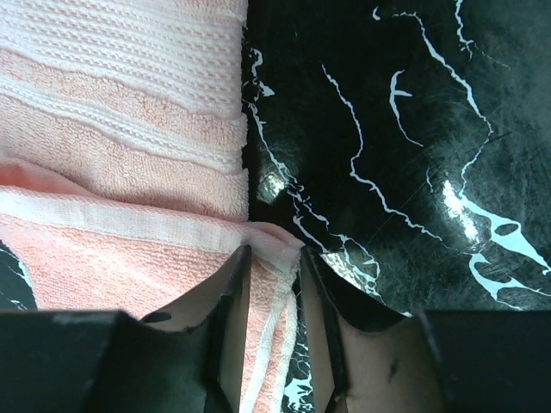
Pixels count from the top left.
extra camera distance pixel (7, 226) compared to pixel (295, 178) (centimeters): 5
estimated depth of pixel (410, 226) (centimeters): 14
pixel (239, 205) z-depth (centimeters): 15
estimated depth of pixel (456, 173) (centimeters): 12
